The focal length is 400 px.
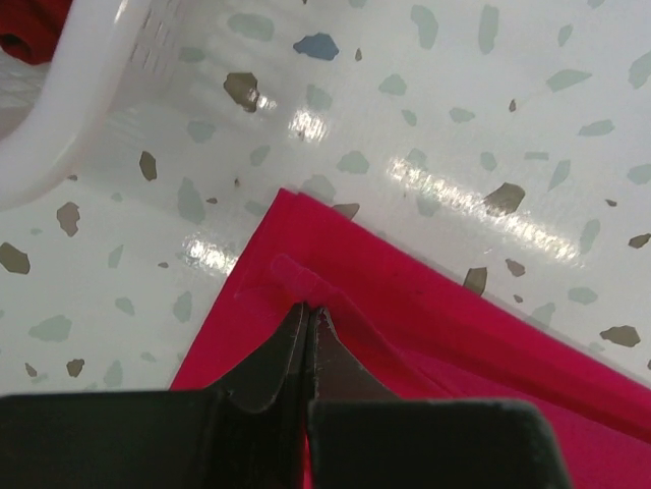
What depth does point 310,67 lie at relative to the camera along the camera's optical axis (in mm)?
178

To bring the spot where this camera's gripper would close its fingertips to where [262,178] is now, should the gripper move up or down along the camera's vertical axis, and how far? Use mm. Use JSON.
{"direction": "up", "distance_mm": 57}

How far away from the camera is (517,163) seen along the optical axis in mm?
181

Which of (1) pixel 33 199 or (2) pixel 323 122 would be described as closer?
(1) pixel 33 199

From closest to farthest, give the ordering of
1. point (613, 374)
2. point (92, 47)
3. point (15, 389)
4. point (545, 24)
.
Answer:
point (92, 47) → point (545, 24) → point (613, 374) → point (15, 389)

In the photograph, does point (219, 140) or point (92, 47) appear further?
point (219, 140)

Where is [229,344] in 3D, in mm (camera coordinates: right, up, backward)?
(-53, -50, -204)

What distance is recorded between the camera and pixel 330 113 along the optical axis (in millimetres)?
181

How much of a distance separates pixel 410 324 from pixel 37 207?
0.639 feet

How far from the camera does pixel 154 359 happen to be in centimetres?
21.0

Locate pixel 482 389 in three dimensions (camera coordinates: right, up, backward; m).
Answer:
(0.076, -0.072, -0.199)

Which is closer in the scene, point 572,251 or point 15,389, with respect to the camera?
point 572,251

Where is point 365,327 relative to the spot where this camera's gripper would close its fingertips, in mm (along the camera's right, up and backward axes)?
(24, -14, -43)

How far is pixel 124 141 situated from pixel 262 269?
0.296 ft

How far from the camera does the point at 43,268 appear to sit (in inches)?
7.98

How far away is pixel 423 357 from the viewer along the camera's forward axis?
198mm

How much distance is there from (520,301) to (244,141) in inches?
6.03

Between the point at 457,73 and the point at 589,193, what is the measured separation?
8.2cm

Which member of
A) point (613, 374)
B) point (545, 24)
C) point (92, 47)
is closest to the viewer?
point (92, 47)

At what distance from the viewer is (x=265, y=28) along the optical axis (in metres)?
0.175

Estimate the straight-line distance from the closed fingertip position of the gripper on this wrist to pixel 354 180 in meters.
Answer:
0.070

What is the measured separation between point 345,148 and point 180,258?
0.320 ft

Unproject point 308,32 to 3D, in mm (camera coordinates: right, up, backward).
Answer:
(-10, 96, -175)

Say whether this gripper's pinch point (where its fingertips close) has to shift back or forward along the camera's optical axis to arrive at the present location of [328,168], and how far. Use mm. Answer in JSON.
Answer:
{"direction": "forward", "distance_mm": 38}

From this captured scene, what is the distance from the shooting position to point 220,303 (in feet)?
0.658

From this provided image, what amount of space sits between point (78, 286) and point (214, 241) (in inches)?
3.04

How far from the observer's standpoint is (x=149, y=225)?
19.6 cm
